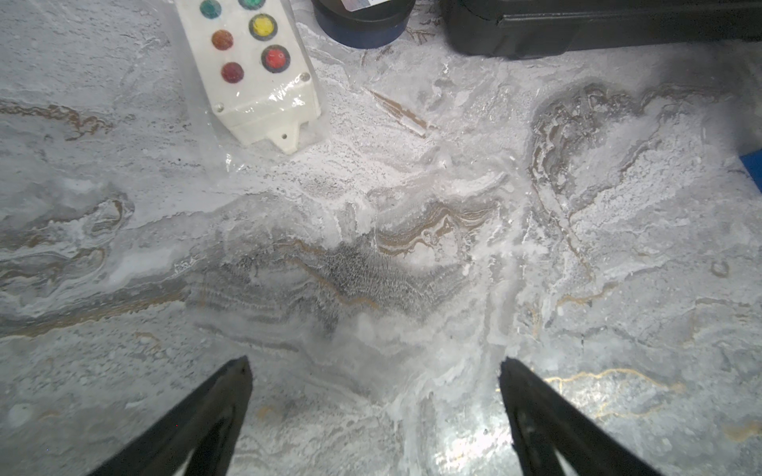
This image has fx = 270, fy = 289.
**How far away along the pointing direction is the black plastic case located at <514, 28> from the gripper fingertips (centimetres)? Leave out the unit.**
14.8

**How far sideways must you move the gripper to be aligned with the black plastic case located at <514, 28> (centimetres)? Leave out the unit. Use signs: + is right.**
+9.2

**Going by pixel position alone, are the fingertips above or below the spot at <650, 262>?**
below

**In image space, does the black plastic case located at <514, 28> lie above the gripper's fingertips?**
yes

